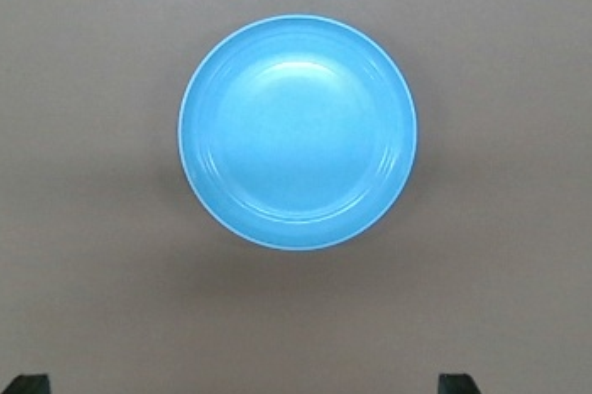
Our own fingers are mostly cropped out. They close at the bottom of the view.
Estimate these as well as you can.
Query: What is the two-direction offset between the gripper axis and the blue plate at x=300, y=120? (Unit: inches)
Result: 0.8 right; 1.7 up
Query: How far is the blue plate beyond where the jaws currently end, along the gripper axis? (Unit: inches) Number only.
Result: 15.9
